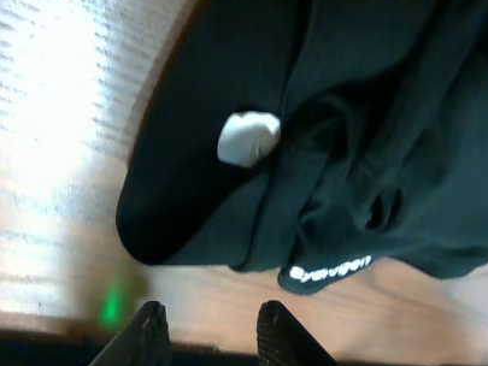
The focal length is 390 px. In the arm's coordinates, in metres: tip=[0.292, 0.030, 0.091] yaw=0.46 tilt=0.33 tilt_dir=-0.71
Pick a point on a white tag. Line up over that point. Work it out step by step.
White tag: pixel (247, 143)
Spot straight below the gripper: (182, 105)
Error right in the picture: about 0.029 m
Error up in the picture: about -0.019 m
Picture right, in the arm's axes = (cos(yaw), sin(yaw)) = (cos(0.46), sin(0.46)) = (0.896, 0.444)
Picture up, in the arm's axes = (-sin(yaw), cos(yaw)) = (-0.444, 0.896)
Move = error right * picture right + error up * picture up = 0.029 * (0.896, 0.444) + (-0.019) * (-0.444, 0.896) = (0.034, -0.004) m
New position = tip + move = (0.292, 0.030) + (0.034, -0.004) = (0.326, 0.026) m
Distance to move = sqrt(0.034^2 + (-0.004)^2) = 0.034 m
Lined up already (within 0.02 m)? 0.034 >= 0.02, so no
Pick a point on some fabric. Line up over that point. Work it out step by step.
Fabric: pixel (421, 75)
Spot straight below the gripper: (182, 105)
Error right in the picture: about 0.097 m
Error up in the picture: about 0.013 m
Picture right, in the arm's axes = (cos(yaw), sin(yaw)) = (cos(0.46), sin(0.46)) = (0.896, 0.444)
Picture up, in the arm's axes = (-sin(yaw), cos(yaw)) = (-0.444, 0.896)
Move = error right * picture right + error up * picture up = 0.097 * (0.896, 0.444) + 0.013 * (-0.444, 0.896) = (0.081, 0.055) m
New position = tip + move = (0.292, 0.030) + (0.081, 0.055) = (0.373, 0.085) m
Distance to move = sqrt(0.081^2 + 0.055^2) = 0.098 m
Lined up already (within 0.02 m)? 0.098 >= 0.02, so no
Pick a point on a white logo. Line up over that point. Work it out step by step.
White logo: pixel (335, 271)
Spot straight below the gripper: (182, 105)
Error right in the picture: about 0.079 m
Error up in the picture: about -0.094 m
Picture right, in the arm's axes = (cos(yaw), sin(yaw)) = (cos(0.46), sin(0.46)) = (0.896, 0.444)
Picture up, in the arm's axes = (-sin(yaw), cos(yaw)) = (-0.444, 0.896)
Move = error right * picture right + error up * picture up = 0.079 * (0.896, 0.444) + (-0.094) * (-0.444, 0.896) = (0.113, -0.049) m
New position = tip + move = (0.292, 0.030) + (0.113, -0.049) = (0.405, -0.019) m
Distance to move = sqrt(0.113^2 + (-0.049)^2) = 0.123 m
Lined up already (within 0.02 m)? 0.123 >= 0.02, so no
